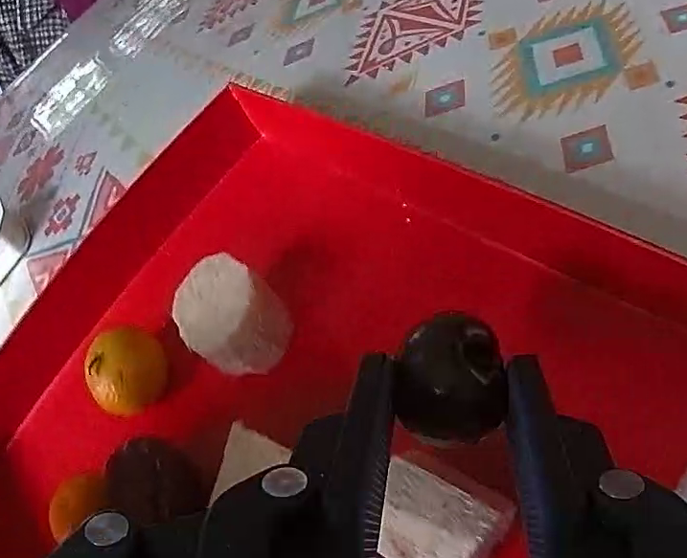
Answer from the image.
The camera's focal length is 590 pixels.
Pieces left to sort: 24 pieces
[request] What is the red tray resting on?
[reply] The red tray is resting on a table surface covered in a colourful geometric pattern.
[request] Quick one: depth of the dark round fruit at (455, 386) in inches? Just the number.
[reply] 4.5
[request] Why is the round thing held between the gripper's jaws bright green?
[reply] It isn't bright green; the round thing between the jaws is dark, nearly black.
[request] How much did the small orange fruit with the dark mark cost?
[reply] The photo can't tell me what that fruit cost.
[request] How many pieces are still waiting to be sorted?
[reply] There are 24 pieces left to sort.
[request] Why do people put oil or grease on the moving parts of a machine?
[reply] It reduces friction, so the parts move smoothly and wear out more slowly.
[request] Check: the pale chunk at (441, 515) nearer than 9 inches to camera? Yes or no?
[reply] yes
